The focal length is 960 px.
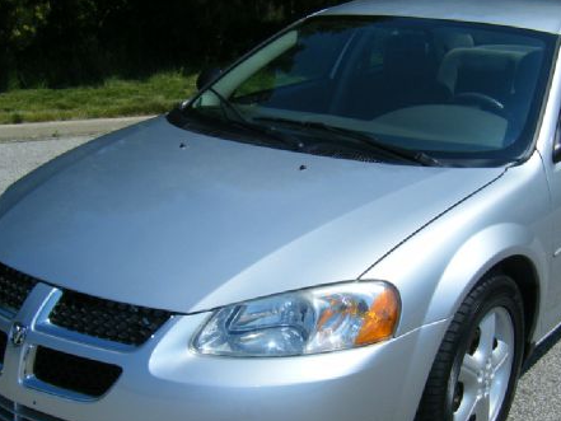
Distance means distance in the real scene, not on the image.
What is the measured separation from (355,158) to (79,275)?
1207 mm

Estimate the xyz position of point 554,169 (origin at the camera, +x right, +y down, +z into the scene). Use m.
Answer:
(1.06, -0.16, 3.70)

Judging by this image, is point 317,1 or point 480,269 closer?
point 480,269

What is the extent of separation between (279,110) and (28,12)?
25.2ft

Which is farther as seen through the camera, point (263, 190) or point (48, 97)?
point (48, 97)

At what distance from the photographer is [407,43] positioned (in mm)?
4321

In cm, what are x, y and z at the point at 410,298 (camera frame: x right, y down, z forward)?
(39, 27, 290)

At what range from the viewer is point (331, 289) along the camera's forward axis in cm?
285

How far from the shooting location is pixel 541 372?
4.26 metres

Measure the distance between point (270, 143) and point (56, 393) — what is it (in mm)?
1458

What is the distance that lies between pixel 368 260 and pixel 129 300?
72 cm

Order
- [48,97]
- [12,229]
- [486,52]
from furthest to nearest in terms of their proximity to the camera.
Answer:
[48,97]
[486,52]
[12,229]

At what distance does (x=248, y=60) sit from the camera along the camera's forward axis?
4.79 m

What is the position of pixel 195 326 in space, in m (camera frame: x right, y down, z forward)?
(-0.24, 0.33, 2.76)

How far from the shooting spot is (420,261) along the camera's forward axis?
298 centimetres

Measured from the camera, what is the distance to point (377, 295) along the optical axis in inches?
112

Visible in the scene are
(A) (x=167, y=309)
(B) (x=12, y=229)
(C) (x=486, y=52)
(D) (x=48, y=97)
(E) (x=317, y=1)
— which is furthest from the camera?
(E) (x=317, y=1)

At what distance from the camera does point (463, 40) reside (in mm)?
4213

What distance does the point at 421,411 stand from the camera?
304 centimetres

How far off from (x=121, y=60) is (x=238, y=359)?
1071 centimetres

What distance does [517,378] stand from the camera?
360 centimetres

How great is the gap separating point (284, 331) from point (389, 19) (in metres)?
2.19

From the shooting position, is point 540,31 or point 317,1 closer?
point 540,31
